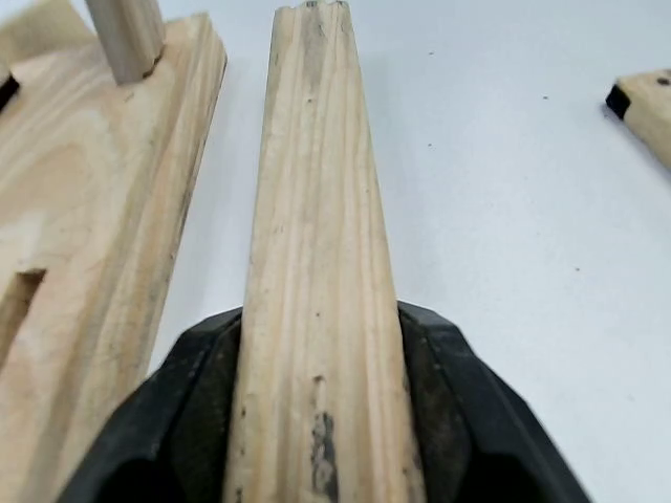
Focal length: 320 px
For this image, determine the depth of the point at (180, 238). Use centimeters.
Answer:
13.8 centimeters
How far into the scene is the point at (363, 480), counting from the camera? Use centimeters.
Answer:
6.5 centimeters
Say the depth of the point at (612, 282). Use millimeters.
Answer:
110 millimeters
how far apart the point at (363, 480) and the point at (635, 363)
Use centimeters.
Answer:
9.2 centimeters
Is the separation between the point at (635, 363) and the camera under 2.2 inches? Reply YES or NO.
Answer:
NO
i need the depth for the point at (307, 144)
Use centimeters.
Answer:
11.6 centimeters
